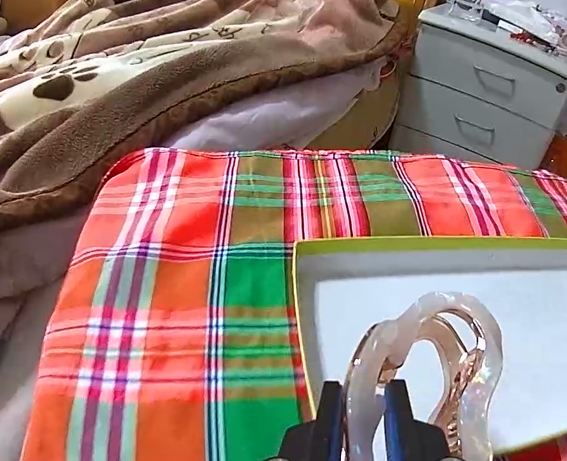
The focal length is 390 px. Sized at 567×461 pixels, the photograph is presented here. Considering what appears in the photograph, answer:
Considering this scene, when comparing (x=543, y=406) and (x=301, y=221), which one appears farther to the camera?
(x=301, y=221)

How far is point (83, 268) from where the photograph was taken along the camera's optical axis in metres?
0.273

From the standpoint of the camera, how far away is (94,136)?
41.7 centimetres

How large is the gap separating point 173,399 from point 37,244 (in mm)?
259

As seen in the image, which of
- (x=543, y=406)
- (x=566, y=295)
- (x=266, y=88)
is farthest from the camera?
(x=266, y=88)

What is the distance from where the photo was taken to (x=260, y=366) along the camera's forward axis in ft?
0.733

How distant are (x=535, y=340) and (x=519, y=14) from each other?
0.978 m

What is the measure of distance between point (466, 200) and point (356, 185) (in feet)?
0.342

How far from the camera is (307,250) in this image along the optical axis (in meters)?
0.259

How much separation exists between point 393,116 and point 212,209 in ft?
2.505

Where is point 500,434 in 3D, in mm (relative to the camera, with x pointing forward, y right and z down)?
(183, 126, 120)

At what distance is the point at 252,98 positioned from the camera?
1.763ft

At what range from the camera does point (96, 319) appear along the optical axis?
0.790 feet

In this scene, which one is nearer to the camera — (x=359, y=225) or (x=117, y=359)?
(x=117, y=359)

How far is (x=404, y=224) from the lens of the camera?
307 millimetres

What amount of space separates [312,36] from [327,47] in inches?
3.95

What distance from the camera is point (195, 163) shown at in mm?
362

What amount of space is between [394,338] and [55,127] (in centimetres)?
50.4

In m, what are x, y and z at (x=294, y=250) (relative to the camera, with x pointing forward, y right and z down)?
(0.248, 0.007, 0.013)

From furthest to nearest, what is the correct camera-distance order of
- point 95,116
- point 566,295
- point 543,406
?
1. point 95,116
2. point 566,295
3. point 543,406

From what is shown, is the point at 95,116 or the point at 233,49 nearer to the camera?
the point at 95,116

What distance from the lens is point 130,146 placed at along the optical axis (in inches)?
17.10

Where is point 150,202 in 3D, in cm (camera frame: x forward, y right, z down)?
(32.6, -11.6, -2.6)
